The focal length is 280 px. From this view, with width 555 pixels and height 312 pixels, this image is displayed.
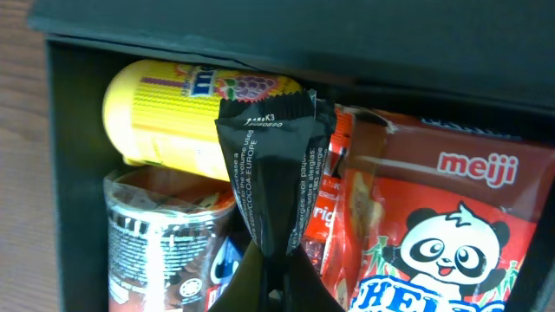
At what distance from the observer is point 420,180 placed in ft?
0.277

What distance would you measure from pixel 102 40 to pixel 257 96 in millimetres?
62

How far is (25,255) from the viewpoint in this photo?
0.809 feet

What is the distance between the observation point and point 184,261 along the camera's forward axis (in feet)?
0.440

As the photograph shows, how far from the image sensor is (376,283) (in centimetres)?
9.5

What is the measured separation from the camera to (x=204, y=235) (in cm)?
13.4

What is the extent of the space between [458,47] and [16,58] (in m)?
0.273

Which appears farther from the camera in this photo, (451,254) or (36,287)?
(36,287)

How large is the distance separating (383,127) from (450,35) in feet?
0.114

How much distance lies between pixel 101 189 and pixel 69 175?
0.020 m

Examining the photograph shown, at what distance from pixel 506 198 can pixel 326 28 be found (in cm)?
7.6

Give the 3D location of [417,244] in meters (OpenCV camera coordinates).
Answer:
(0.045, 0.029, 0.089)

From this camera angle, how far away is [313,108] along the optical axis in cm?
8.1

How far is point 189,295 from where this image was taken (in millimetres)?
140

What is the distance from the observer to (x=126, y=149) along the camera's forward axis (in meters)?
0.138

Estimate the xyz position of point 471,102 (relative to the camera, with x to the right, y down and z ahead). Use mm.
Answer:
(62, -16, 88)

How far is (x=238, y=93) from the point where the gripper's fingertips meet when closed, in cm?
6.8

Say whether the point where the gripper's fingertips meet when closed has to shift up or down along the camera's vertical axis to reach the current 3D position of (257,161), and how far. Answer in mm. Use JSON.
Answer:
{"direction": "up", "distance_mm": 33}

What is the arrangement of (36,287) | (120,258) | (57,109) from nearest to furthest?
(57,109) → (120,258) → (36,287)

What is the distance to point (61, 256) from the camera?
13.2cm

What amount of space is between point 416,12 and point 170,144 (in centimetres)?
10.8

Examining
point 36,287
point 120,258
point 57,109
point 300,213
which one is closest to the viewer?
point 300,213

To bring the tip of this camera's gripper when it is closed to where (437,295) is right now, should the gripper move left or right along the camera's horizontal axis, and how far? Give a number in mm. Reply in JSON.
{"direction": "right", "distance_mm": 54}

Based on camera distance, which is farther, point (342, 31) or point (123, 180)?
point (123, 180)

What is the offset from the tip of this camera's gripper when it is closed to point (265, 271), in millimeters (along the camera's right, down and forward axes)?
(-2, -4, -21)

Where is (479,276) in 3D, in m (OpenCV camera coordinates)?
(0.065, 0.039, 0.088)

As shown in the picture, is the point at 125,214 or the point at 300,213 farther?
the point at 125,214
